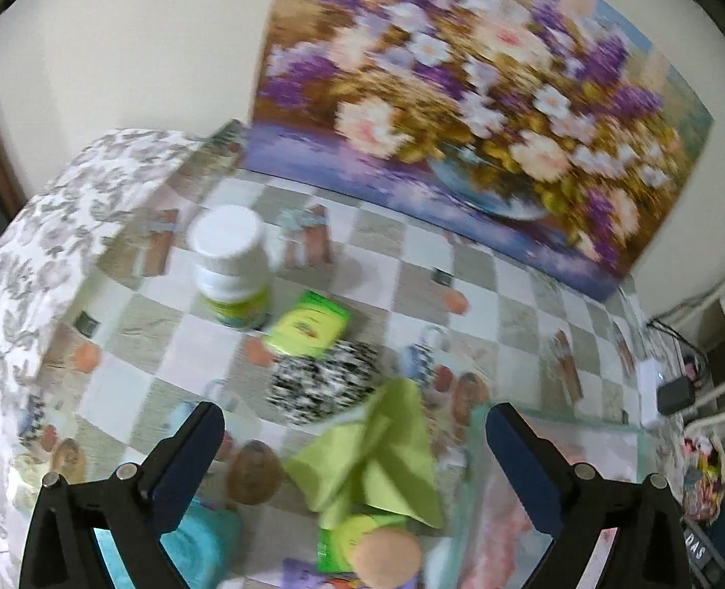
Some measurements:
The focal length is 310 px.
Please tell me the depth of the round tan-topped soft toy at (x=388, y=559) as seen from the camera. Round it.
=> Estimated at 6 inches.
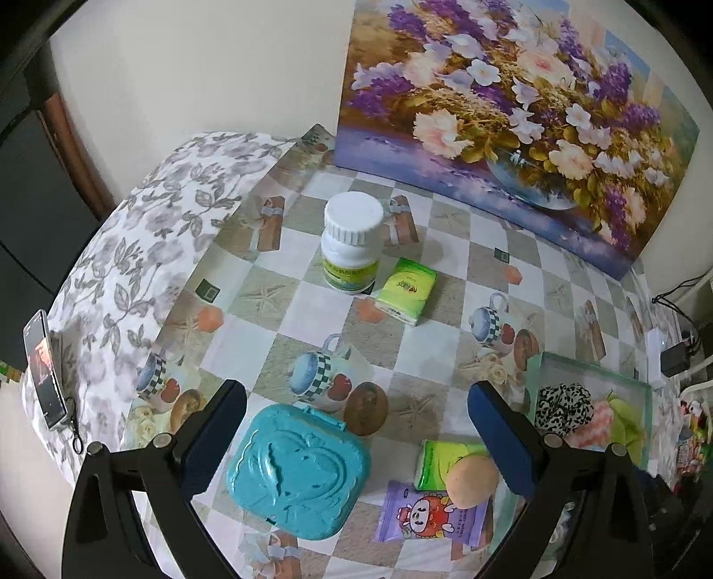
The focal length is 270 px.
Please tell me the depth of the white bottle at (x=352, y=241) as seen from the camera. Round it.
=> Estimated at 9 inches.
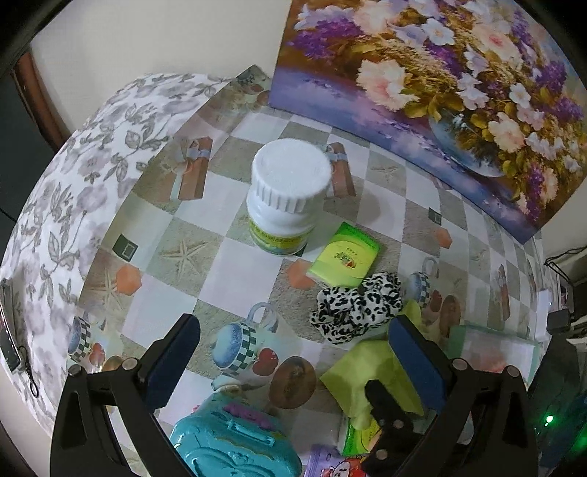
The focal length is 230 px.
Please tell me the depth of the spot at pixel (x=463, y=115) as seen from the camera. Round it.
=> Estimated at 8 inches.
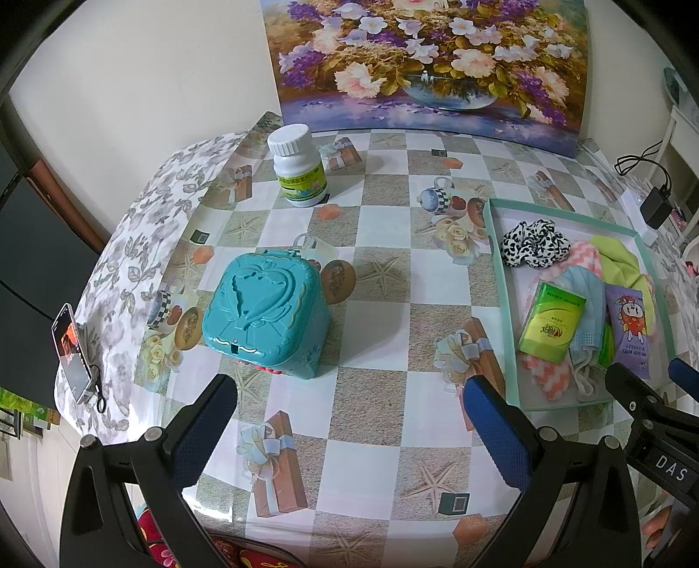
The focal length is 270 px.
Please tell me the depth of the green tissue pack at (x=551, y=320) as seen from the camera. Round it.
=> Estimated at 7 inches.
